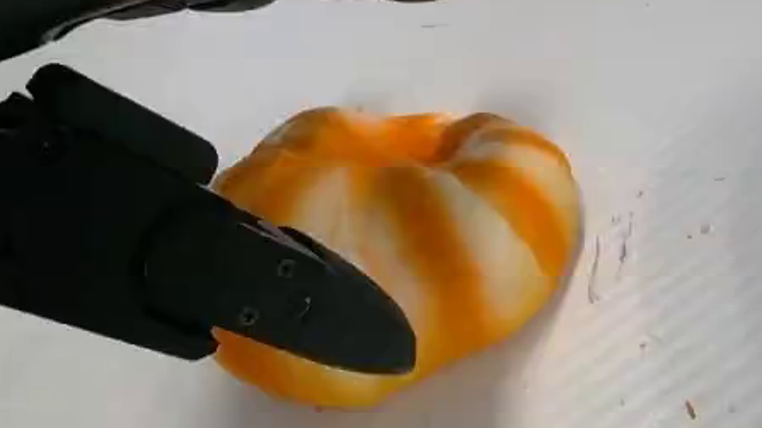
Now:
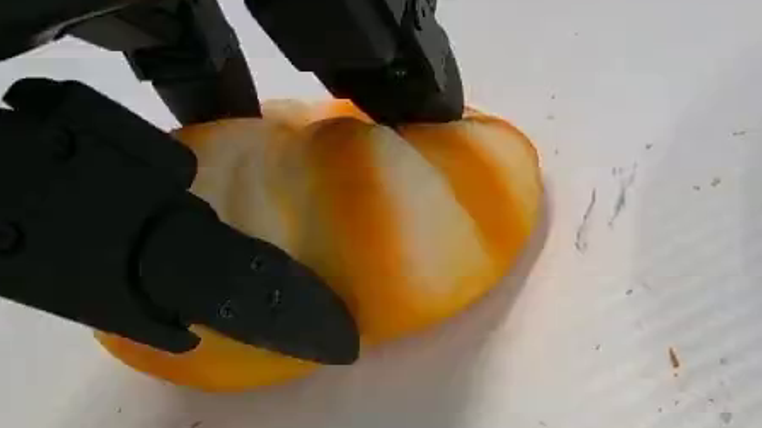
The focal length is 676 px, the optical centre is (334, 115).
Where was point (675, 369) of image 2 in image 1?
[693, 419]
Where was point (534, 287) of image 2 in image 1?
[556, 342]
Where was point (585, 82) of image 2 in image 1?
[572, 123]
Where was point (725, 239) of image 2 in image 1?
[720, 288]
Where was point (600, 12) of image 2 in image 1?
[576, 44]
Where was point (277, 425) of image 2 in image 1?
out of view
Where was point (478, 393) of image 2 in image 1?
out of view
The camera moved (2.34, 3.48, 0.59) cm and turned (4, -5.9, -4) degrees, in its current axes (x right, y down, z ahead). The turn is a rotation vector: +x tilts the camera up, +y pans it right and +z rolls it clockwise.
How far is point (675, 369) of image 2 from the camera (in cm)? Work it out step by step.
Match in image 1: (693, 419)
Lens distortion: small
With the camera's turn undone = (693, 419) rotated by (-4, 5.9, 4) degrees = (777, 529)
Parallax in y = 529 - 369 = 160 px
Pixels from centre = 529 - 115 = 414 px
Depth = (focal length * move down - pixels from centre * move ahead) / parallax = (676 * 3.48 - 414 * 0.59) / 160 = (2352.48 - 244.26) / 160 = 2108.22 / 160 = 13.2 cm
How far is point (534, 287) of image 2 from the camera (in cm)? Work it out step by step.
Match in image 1: (556, 342)
Lens distortion: small
With the camera's turn undone = (556, 342) rotated by (-4, 5.9, 4) degrees = (624, 425)
Parallax in y = 425 - 287 = 138 px
Pixels from centre = 425 - 115 = 310 px
Depth = (focal length * move down - pixels from centre * move ahead) / parallax = (676 * 3.48 - 310 * 0.59) / 138 = (2352.48 - 182.9) / 138 = 2169.58 / 138 = 15.7 cm
